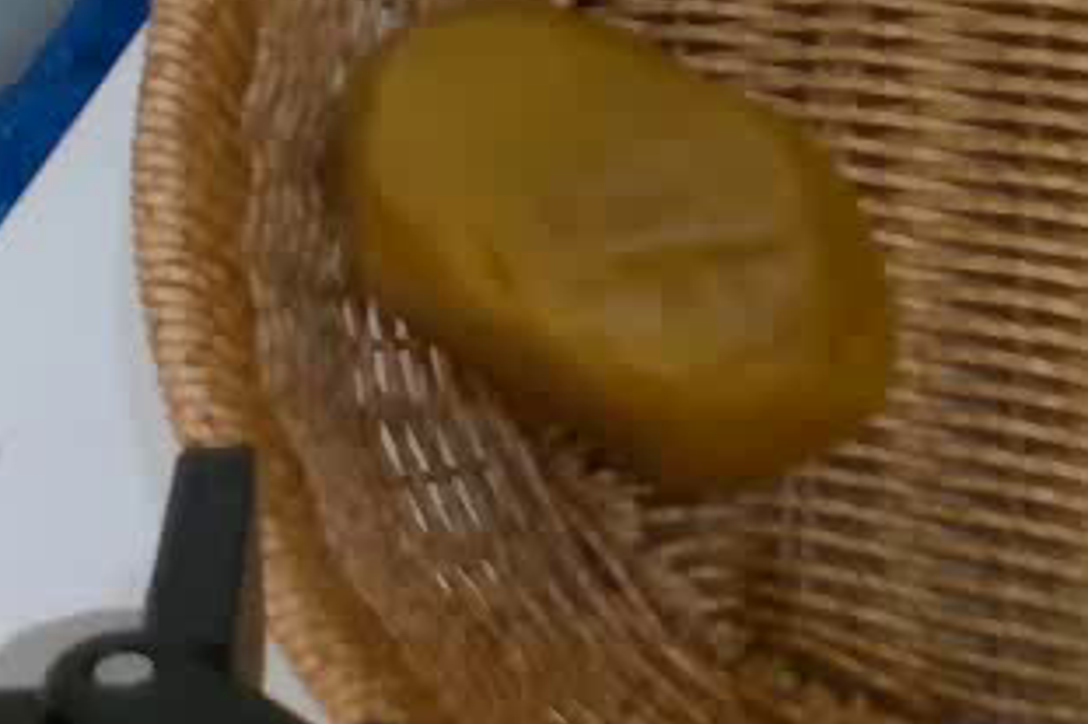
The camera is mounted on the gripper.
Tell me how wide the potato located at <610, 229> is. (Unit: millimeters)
About 58 mm.
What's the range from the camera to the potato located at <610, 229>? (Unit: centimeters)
I'd say 30.1 cm.
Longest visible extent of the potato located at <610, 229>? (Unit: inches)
I'd guess 3.4 in.
